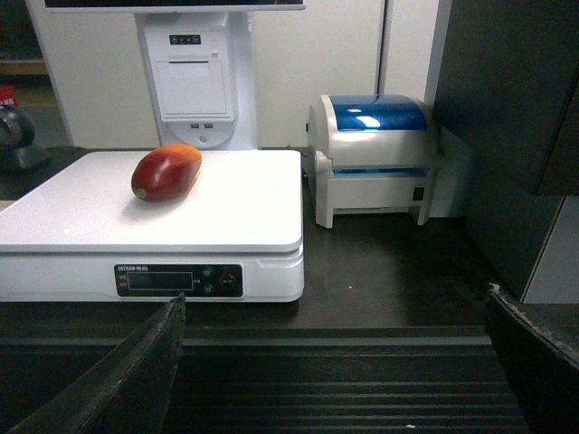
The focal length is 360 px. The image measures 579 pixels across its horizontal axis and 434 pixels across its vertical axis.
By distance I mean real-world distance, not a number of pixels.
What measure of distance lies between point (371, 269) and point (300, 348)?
143mm

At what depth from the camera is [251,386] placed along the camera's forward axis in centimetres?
42.1

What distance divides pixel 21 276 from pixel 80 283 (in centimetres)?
6.0

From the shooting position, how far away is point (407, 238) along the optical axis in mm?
540

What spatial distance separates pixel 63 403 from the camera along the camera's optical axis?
0.07m

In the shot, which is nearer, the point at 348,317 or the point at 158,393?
the point at 158,393

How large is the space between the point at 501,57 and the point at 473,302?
0.853 feet

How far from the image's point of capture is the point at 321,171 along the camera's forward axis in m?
0.51

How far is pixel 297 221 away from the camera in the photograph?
0.40 metres

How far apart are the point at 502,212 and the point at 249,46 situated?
0.46 meters

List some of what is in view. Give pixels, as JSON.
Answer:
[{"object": "scale", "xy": [226, 203]}]

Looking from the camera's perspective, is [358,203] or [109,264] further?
[358,203]

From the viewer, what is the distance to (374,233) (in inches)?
21.70

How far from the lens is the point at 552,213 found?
1.156 ft

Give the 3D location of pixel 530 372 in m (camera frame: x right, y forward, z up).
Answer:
(0.051, 0.080, -0.032)

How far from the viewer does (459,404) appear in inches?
17.20

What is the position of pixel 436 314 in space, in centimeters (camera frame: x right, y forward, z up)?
(15.6, 40.5, -10.0)
